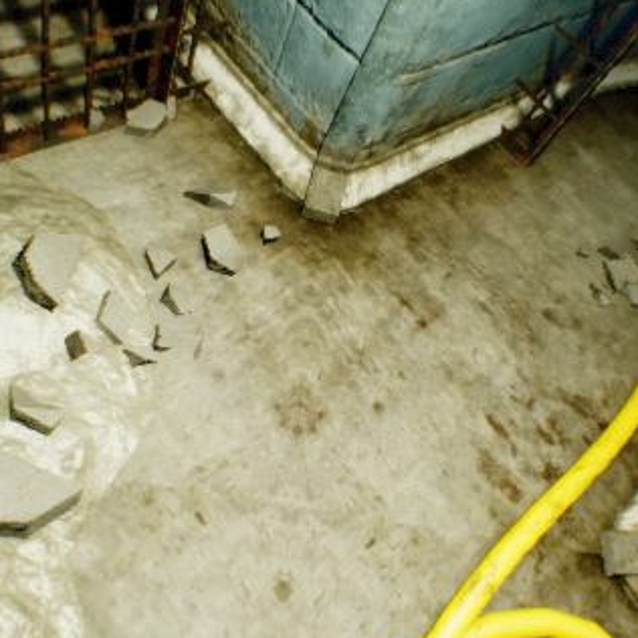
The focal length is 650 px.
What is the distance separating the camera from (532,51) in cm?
278

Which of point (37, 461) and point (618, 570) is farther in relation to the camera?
point (618, 570)

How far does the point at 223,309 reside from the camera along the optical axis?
2201 mm

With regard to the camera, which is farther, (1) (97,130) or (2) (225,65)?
(2) (225,65)

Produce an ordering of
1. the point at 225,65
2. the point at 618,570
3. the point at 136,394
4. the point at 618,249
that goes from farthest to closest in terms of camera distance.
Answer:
the point at 618,249 → the point at 225,65 → the point at 618,570 → the point at 136,394

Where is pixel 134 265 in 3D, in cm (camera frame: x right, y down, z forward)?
(-61, -18, 216)

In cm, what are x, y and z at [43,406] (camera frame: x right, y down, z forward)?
(-73, 23, 175)

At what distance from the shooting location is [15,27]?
2518 mm

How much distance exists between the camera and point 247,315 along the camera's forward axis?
222cm

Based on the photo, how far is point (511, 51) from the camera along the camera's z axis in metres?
2.62

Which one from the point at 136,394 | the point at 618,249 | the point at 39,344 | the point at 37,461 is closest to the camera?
the point at 37,461

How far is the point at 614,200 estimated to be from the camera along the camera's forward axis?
327cm

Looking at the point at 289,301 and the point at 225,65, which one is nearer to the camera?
the point at 289,301

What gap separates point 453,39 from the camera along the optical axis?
2161 mm

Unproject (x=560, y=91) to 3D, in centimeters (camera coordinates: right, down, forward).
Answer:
(132, -124, 344)

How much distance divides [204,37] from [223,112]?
31 cm

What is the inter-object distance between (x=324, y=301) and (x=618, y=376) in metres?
1.30

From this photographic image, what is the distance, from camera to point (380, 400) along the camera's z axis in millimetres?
2227

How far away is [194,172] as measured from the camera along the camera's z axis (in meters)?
2.45

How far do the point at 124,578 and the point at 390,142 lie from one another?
5.90 ft

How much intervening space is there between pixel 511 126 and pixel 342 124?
1.31 meters

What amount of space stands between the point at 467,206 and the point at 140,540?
1934 millimetres

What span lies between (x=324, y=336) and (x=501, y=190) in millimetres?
1301
